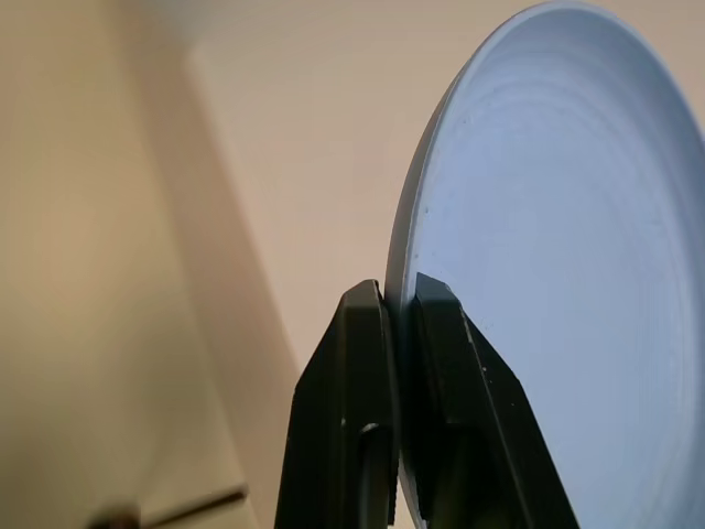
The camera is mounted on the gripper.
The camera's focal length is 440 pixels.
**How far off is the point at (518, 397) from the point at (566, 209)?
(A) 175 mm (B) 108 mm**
B

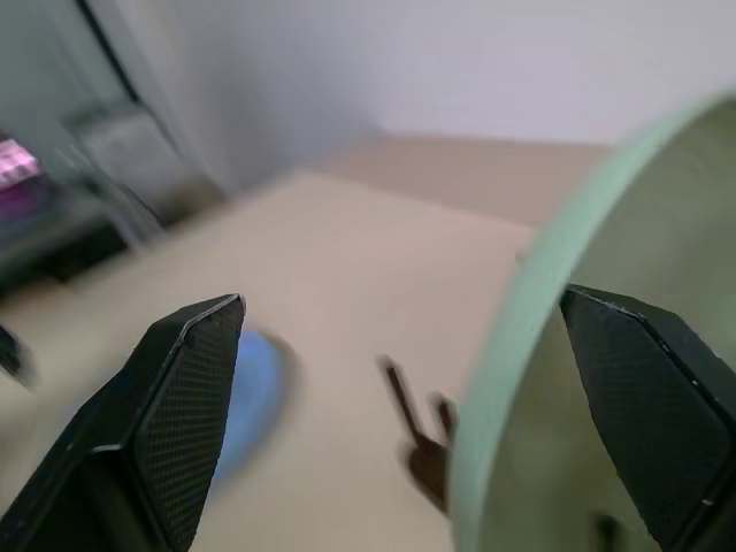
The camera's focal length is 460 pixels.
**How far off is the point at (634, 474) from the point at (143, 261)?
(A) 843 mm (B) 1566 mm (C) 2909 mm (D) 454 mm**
A

